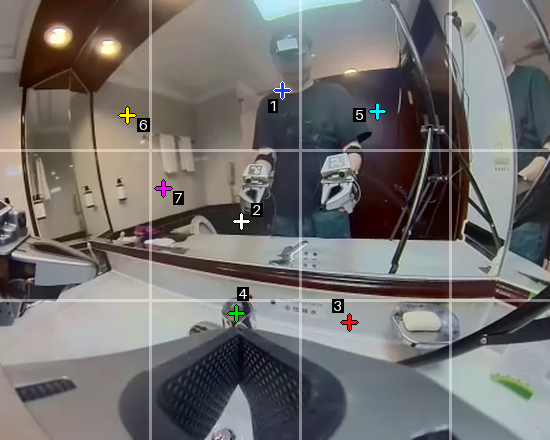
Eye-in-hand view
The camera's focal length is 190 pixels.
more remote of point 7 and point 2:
point 2
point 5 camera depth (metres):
1.223
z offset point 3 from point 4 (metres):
0.050
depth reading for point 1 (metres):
0.821
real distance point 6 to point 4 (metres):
1.823
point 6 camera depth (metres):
1.182
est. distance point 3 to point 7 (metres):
1.772
